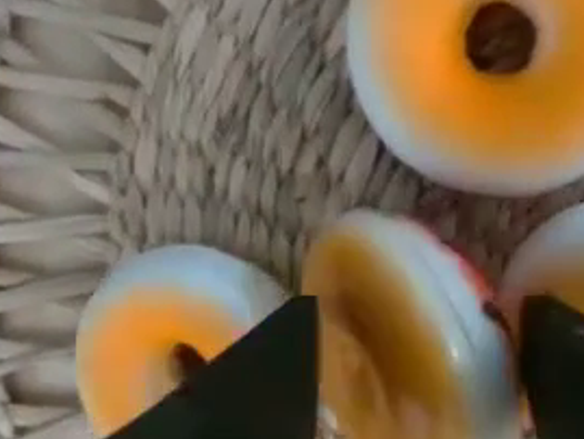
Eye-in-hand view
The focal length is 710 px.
Distance from point column 3, row 277 to point column 539, row 148, in cm? Reply in plain English.
Answer: About 12 cm, straight-line.
Estimate depth: point column 20, row 398. (in cm) Reply in plain English.
Answer: Depth: 18 cm.
Determine whether point column 122, row 155 or point column 539, row 148 is closer to the camera. Reply in plain English.
Answer: That would be point column 539, row 148.
What distance separates point column 179, row 220 from the camera, in cm? Reply in plain English.
Answer: 15 cm.
Would you say point column 3, row 277 lies more than 9 cm from where the camera is? (Y/N)
Answer: Y
What is the direct line distance between point column 556, row 201 and point column 20, row 398, in cm? Reply in plain English.
Answer: About 13 cm, straight-line.
